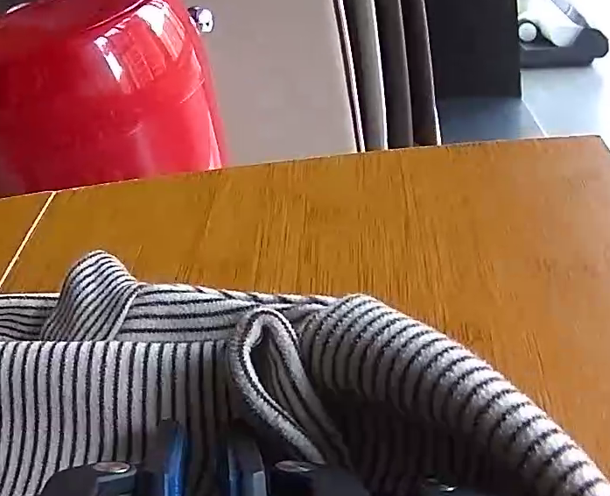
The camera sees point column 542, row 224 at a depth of 23.9cm.
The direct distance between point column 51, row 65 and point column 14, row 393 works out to 39.3cm.
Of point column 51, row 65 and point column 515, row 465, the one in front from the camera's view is point column 515, row 465.
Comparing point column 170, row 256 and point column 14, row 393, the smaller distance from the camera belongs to point column 14, row 393.
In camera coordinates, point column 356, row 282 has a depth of 22.9cm.
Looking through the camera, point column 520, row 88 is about 143.1cm away.
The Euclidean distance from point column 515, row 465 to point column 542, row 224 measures 15.1cm.
